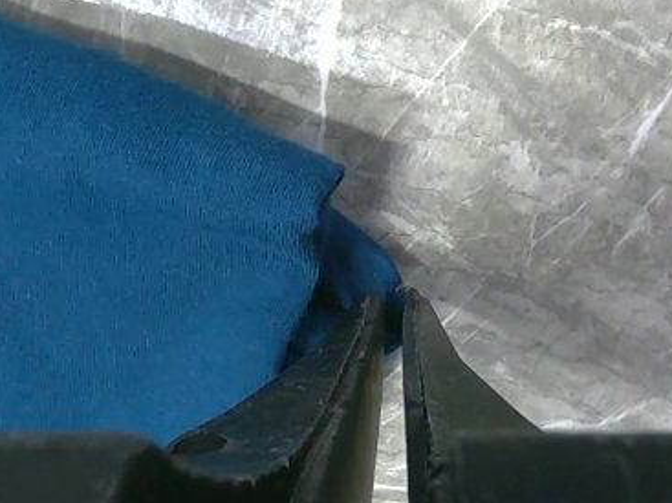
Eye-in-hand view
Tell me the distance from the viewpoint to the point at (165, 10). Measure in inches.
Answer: Looks like 6.0 in.
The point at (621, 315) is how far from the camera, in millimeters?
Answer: The camera is 151 mm from the point at (621, 315).
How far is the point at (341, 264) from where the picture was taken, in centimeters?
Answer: The depth is 15.3 cm.
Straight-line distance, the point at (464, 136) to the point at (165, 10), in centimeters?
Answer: approx 6.7 cm
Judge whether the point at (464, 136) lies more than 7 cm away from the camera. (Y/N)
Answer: Y
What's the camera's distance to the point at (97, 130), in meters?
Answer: Roughly 0.146 m.
